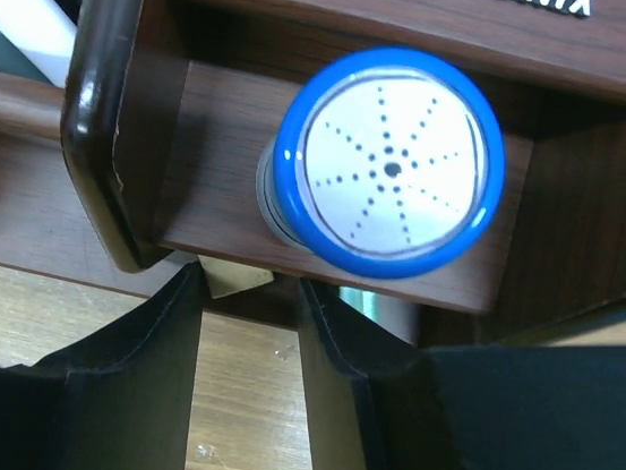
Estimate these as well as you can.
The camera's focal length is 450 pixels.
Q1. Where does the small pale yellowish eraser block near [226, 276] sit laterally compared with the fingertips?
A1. Left: 0.007 m.

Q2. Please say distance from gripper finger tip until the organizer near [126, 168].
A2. 0.075 m.

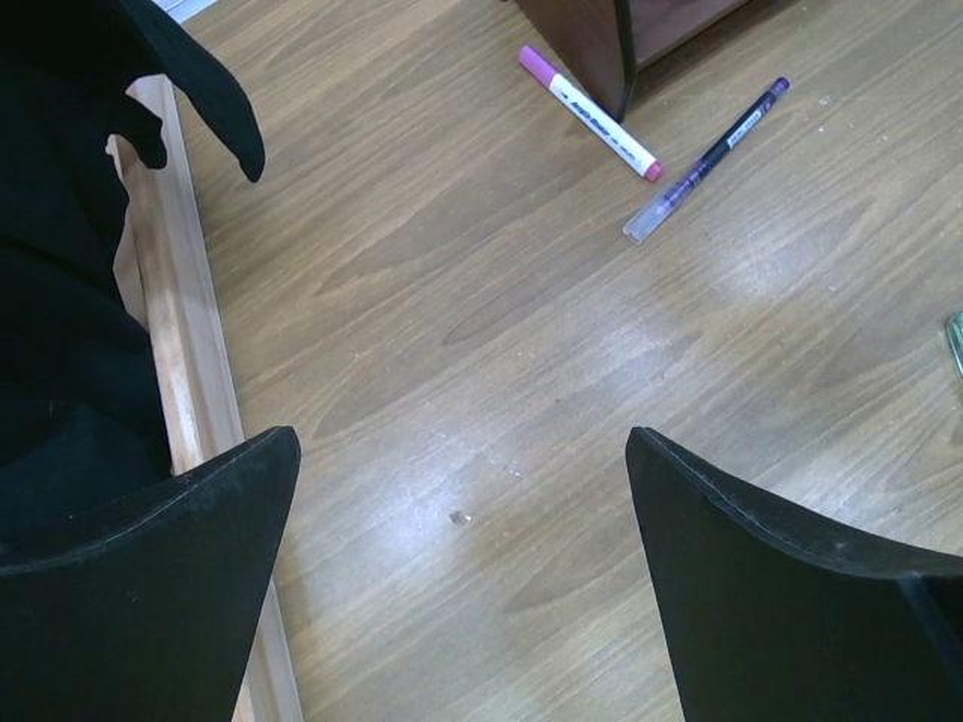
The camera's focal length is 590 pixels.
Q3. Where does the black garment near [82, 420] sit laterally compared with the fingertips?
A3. Left: 0.186 m.

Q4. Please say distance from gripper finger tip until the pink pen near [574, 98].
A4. 0.299 m.

